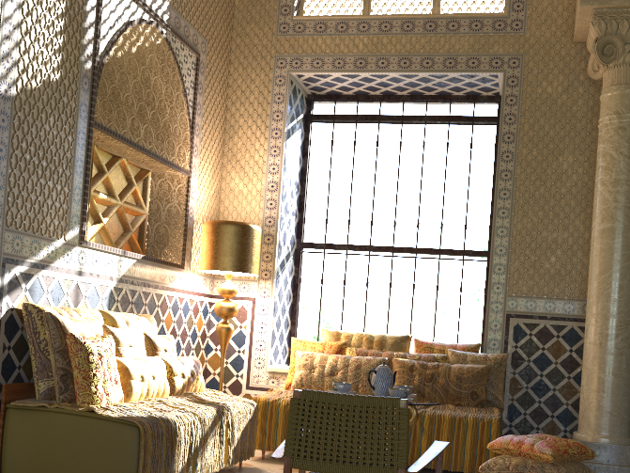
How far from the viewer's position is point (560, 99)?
1052 cm

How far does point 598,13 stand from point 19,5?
611 centimetres

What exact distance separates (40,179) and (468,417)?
5.05 metres

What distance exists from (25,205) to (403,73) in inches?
223

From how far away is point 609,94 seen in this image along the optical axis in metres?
9.56

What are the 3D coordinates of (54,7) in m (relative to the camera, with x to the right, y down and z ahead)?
(-2.25, -1.96, 7.52)

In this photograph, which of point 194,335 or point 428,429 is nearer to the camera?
point 428,429

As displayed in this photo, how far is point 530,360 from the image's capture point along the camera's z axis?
1017cm

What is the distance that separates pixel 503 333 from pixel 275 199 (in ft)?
11.4

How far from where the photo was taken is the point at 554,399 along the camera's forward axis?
10.0 metres

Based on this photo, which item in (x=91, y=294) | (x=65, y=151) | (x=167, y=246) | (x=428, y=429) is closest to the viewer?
(x=65, y=151)

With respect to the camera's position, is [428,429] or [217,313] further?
[217,313]

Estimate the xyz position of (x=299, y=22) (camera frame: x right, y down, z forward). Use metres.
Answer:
(-0.20, -2.83, 11.50)

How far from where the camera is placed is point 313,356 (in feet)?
33.2

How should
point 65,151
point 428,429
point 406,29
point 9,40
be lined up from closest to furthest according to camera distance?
point 9,40
point 65,151
point 428,429
point 406,29

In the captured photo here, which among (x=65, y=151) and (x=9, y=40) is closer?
(x=9, y=40)

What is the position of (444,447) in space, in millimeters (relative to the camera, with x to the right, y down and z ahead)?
(754, 1220, 4721)

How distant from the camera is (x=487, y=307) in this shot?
10379 mm

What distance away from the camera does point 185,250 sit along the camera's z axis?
1031 cm

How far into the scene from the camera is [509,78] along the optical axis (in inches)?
421

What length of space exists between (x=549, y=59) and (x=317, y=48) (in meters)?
3.00

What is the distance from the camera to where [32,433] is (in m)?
6.58

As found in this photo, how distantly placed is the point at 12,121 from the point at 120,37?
6.79 ft
